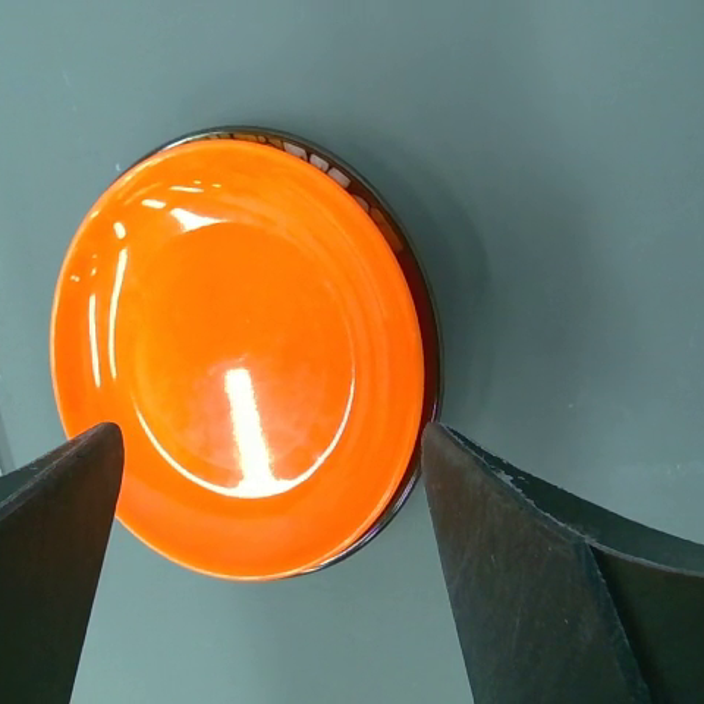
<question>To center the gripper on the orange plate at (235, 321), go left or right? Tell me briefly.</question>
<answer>The orange plate at (235, 321) lies to the gripper's left.</answer>
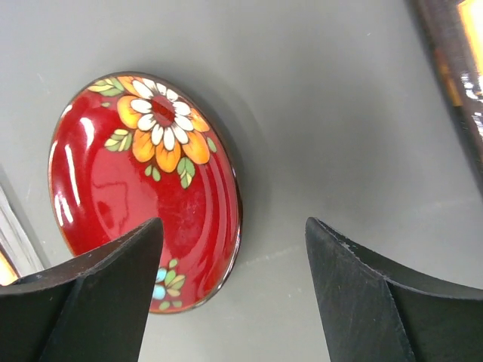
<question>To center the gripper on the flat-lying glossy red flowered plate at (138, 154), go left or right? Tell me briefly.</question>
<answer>The flat-lying glossy red flowered plate at (138, 154) lies to the gripper's left.</answer>
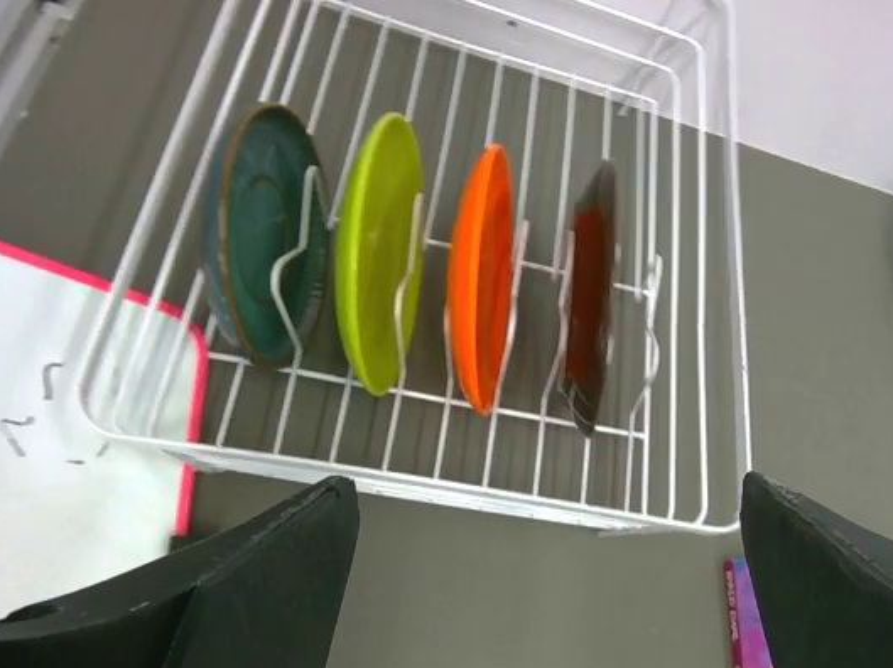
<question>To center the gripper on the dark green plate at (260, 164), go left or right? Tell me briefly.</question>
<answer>The dark green plate at (260, 164) lies to the gripper's left.</answer>
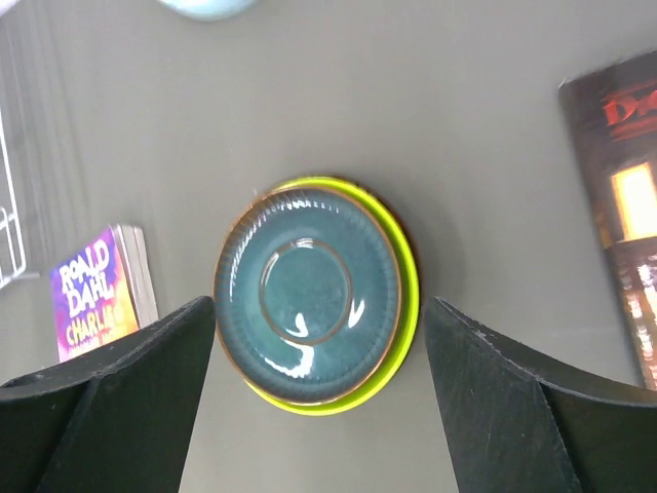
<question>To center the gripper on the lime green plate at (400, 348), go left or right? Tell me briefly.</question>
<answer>The lime green plate at (400, 348) lies to the gripper's right.</answer>
